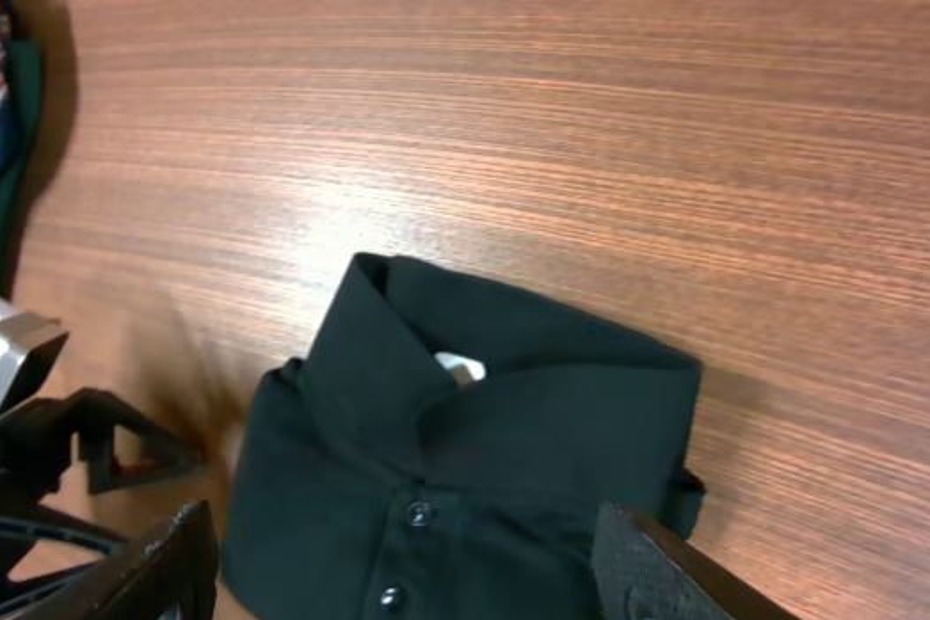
Distance from the fingertips to the cloth located at <427, 482>: 171 mm.
